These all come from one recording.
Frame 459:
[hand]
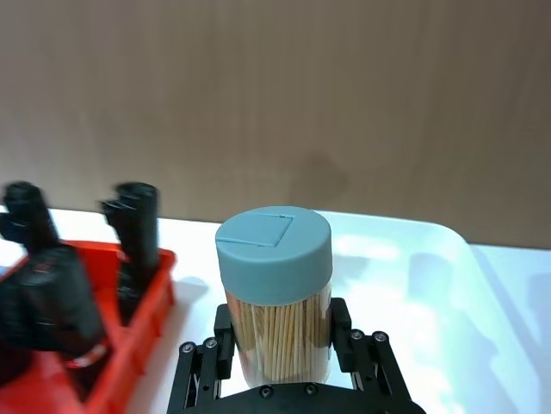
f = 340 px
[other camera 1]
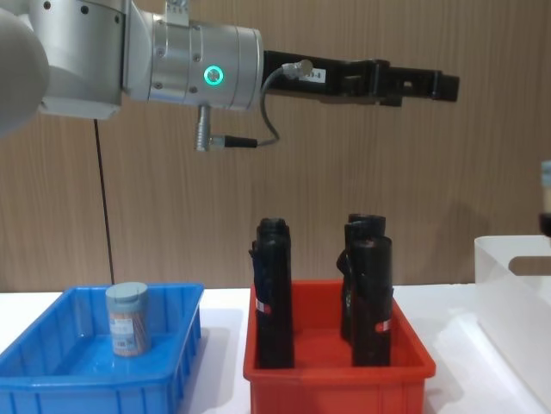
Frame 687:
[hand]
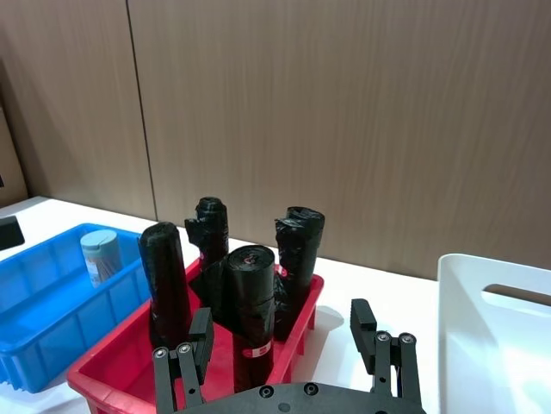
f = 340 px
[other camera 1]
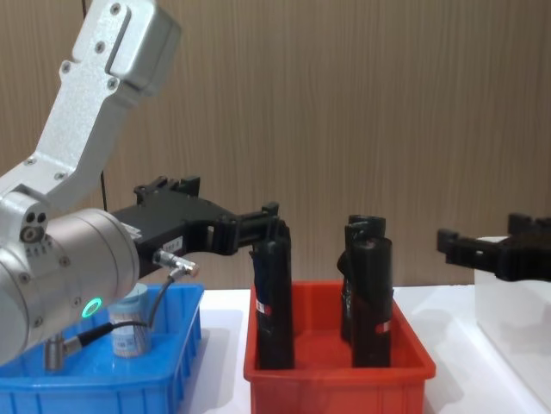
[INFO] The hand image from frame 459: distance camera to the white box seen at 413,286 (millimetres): 429
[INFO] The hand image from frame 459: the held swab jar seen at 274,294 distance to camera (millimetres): 116
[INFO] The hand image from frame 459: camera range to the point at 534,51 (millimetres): 400
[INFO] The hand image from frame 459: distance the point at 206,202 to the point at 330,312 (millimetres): 448
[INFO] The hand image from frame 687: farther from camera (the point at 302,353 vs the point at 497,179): point at 497,179
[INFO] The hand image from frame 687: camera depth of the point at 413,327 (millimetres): 462
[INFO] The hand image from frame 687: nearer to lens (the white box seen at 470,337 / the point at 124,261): white box seen at 470,337
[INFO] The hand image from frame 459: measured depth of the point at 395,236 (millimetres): 405
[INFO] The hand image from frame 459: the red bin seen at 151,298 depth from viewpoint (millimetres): 350
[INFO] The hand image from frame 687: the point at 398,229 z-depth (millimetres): 551
